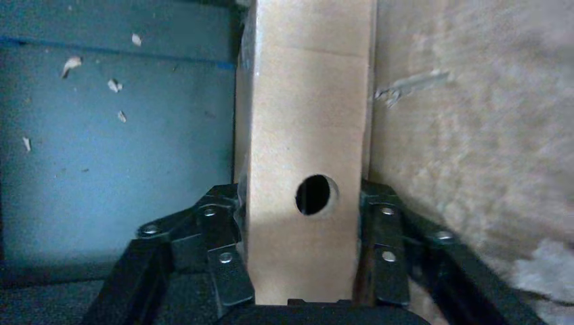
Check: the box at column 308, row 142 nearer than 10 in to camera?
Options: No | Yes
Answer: Yes
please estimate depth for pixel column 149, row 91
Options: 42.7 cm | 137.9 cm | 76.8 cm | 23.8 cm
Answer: 23.8 cm
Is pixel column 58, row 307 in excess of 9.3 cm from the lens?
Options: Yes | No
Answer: Yes
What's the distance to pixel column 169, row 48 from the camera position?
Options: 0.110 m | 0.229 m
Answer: 0.229 m
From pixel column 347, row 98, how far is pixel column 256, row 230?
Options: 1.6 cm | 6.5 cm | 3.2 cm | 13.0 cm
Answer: 6.5 cm
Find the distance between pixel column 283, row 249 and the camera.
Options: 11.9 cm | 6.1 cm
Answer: 11.9 cm
